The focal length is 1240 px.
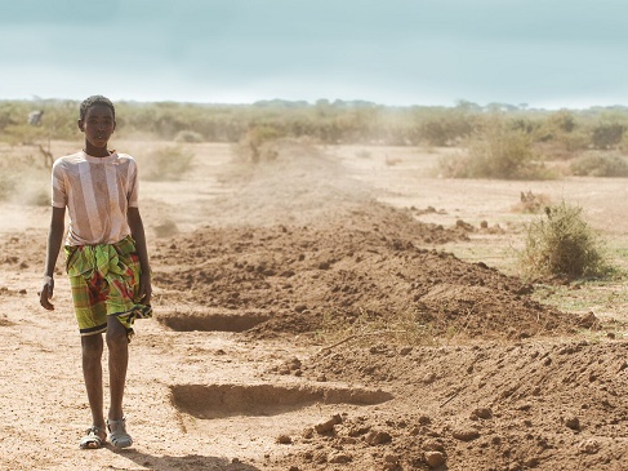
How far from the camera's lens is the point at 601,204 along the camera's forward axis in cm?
2723

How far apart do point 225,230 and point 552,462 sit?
46.5 ft

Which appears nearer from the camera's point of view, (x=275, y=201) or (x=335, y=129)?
(x=275, y=201)

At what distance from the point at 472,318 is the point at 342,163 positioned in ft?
113

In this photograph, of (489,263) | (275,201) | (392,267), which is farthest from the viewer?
(275,201)

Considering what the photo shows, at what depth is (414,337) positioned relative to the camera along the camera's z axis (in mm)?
10466

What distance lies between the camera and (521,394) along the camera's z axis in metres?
7.70

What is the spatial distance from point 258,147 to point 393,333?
113 ft

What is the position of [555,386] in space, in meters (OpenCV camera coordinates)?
(1.47, 0.92, 7.56)

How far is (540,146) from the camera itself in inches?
2197

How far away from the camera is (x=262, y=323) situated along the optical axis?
11976 millimetres

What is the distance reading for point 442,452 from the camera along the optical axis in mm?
6726

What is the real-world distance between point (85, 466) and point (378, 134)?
6507 centimetres

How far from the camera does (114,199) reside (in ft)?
22.3

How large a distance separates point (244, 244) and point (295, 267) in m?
2.99

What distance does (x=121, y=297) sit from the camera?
673cm

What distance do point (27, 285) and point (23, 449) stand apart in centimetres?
760

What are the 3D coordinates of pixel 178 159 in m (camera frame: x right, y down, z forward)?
(-4.10, -2.30, 37.56)

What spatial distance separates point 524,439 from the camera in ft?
21.9

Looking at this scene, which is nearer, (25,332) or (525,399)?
(525,399)

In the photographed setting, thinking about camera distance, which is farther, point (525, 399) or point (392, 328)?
point (392, 328)

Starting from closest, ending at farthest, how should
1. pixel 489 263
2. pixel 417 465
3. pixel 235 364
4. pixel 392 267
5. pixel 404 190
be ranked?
pixel 417 465
pixel 235 364
pixel 392 267
pixel 489 263
pixel 404 190

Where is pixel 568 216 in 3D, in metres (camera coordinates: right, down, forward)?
(3.16, -0.24, 15.40)
